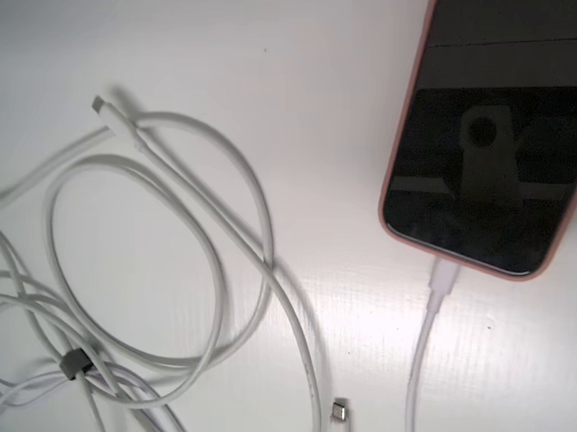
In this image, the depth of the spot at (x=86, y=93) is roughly 25.1cm.
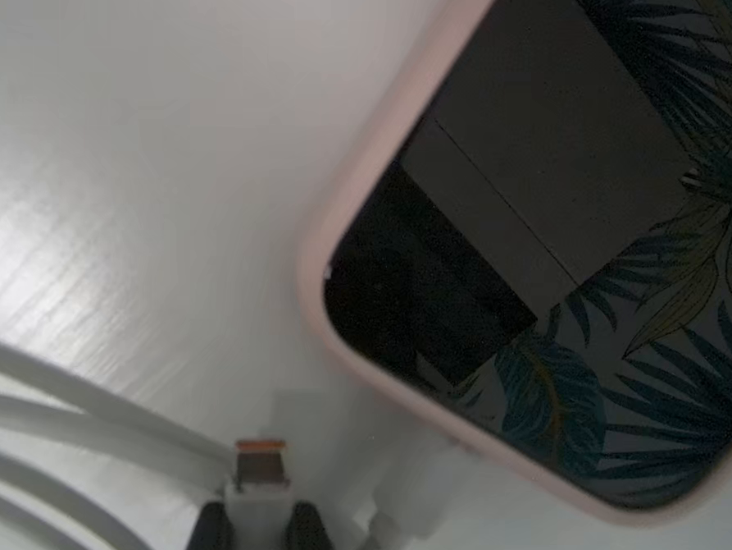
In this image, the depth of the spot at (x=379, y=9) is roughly 7.5cm.
